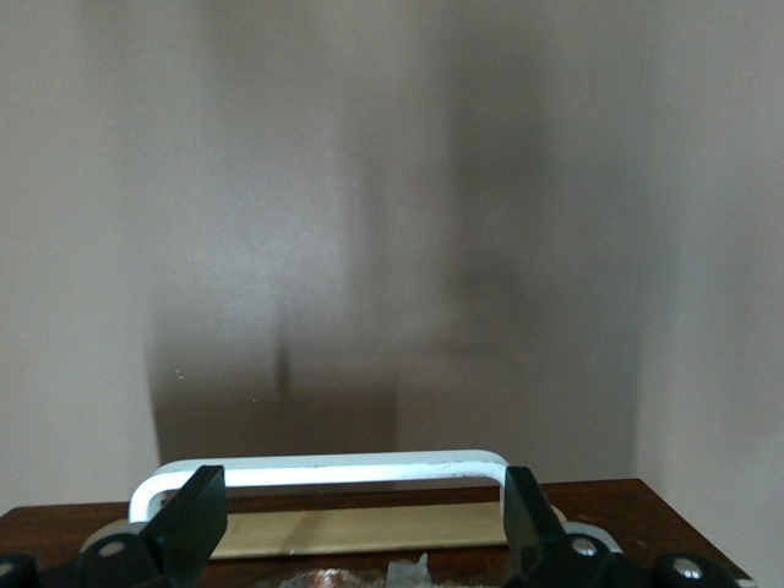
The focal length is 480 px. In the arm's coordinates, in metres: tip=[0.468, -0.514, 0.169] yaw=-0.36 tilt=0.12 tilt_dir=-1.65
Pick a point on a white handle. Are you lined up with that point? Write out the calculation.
White handle: pixel (246, 472)
Going straight down, the gripper lands at: (372, 336)
Gap right in the picture ≈ -0.051 m
Gap up in the picture ≈ -0.016 m
Picture right, in the arm's axes = (cos(yaw), sin(yaw)) = (cos(-0.36), sin(-0.36)) = (0.936, -0.352)
Picture up, in the arm's axes = (-sin(yaw), cos(yaw)) = (0.352, 0.936)
Move = gap right * picture right + gap up * picture up = -0.051 * (0.936, -0.352) + (-0.016) * (0.352, 0.936) = (-0.053, 0.003) m
New position = tip + move = (0.468, -0.514) + (-0.053, 0.003) = (0.415, -0.511) m
Length of the move = sqrt((-0.053)^2 + 0.003^2) = 0.053 m
Lined up (within 0.02 m)? 0.053 >= 0.02, so no
